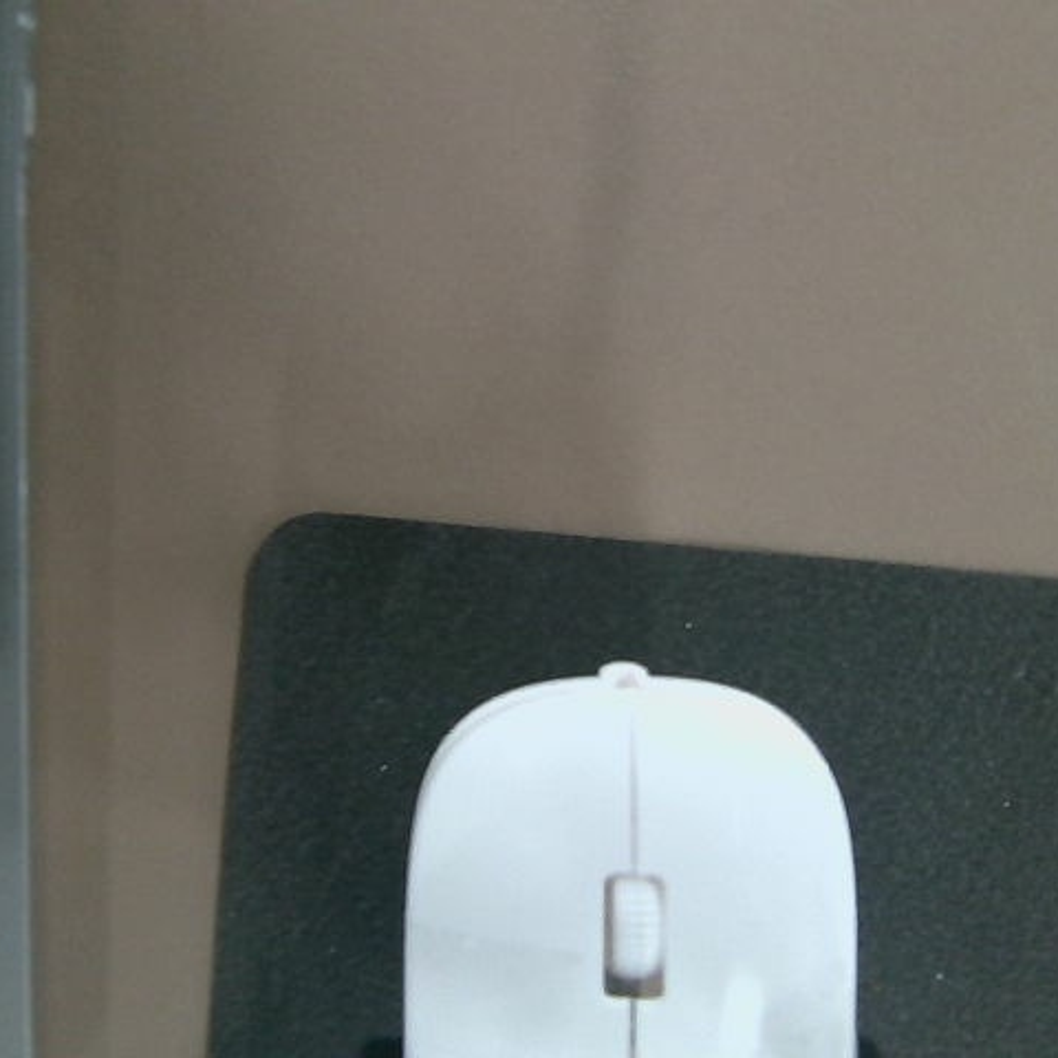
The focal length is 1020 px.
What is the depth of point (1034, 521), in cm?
20.0
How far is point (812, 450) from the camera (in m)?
0.19
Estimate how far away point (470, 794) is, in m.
0.12
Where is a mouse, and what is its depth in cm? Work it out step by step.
Location: (633, 869)
Edges: (408, 859), (851, 859)
Apparent span = 851 - 408 = 443 px
Actual span ≈ 5.4 cm
Distance from the camera = focal length × actual span / apparent span = 1020 × 5.4 / 443 = 12.4 cm
